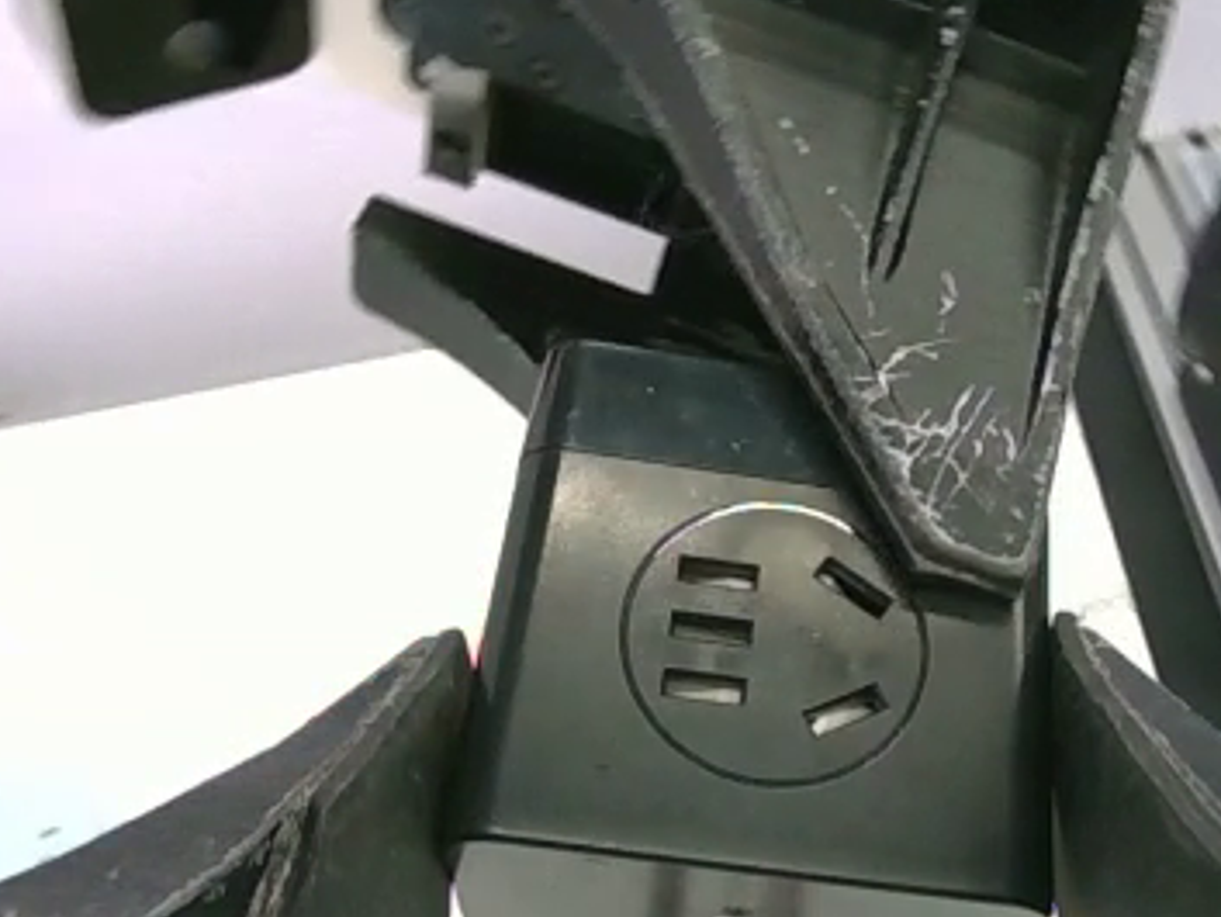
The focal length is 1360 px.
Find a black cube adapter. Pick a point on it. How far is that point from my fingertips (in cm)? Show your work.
Where the fingertips would meet: at (759, 662), depth ≈ 14.9 cm
Black cube adapter: at (748, 756), depth ≈ 13.1 cm
Forward = object depth - fingertip depth = 13.1 - 14.9 = -1.8 cm
Right of the fingertips ≈ -0.1 cm
Down from the fingertips ≈ 0.7 cm
Distance = √(forward² + right² + down²) = √((-1.8)² + (-0.1)² + 0.7²) = 1.9 cm
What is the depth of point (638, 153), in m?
0.229
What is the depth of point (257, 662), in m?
0.619
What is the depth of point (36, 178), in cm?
77.5
